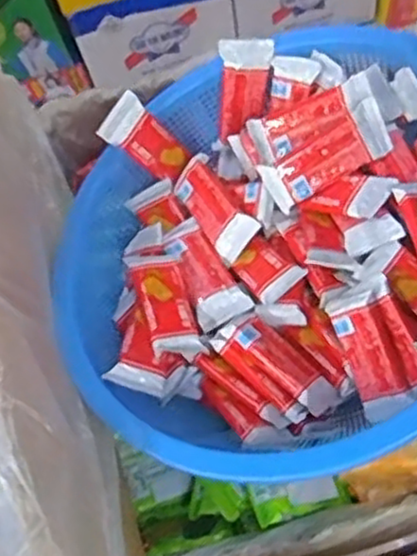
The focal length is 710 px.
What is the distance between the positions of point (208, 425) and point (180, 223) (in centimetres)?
16.9

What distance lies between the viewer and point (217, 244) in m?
0.556

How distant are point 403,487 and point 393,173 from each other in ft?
0.803

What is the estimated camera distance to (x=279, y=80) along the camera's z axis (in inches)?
22.69

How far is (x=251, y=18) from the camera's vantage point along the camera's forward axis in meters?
1.570

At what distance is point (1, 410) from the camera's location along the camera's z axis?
425 millimetres

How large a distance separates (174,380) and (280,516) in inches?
5.15

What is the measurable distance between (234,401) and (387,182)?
19.3 cm

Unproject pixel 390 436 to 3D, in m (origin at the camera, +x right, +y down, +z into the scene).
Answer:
(0.107, 0.093, 0.400)

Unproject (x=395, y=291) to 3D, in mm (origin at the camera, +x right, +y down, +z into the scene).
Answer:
(131, 10, 483)

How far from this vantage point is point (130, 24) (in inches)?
60.44

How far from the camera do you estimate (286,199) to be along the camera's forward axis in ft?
1.728

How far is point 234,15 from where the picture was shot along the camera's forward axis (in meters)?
1.560

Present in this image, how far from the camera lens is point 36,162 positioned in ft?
2.020

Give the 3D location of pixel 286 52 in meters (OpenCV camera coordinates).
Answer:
(0.064, -0.176, 0.577)

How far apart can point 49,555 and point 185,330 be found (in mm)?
182

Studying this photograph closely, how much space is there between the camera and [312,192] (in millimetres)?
522
